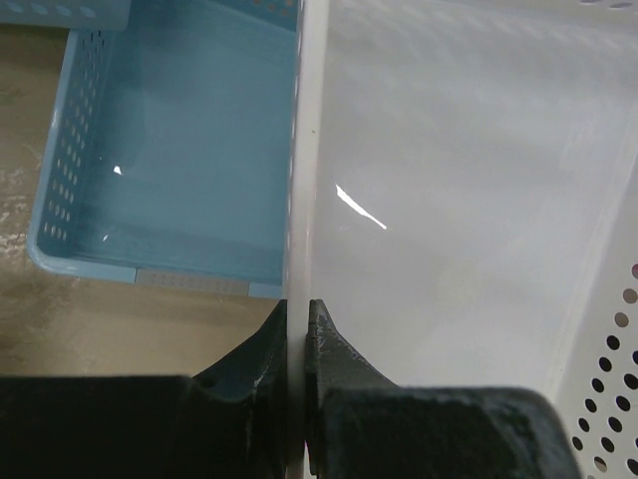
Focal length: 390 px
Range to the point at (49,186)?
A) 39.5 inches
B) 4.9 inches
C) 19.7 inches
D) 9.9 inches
D) 9.9 inches

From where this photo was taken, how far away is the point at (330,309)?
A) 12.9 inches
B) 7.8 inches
B) 7.8 inches

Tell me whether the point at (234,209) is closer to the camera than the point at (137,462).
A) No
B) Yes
A) No

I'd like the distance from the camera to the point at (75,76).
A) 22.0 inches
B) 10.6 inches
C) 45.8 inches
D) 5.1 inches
B) 10.6 inches

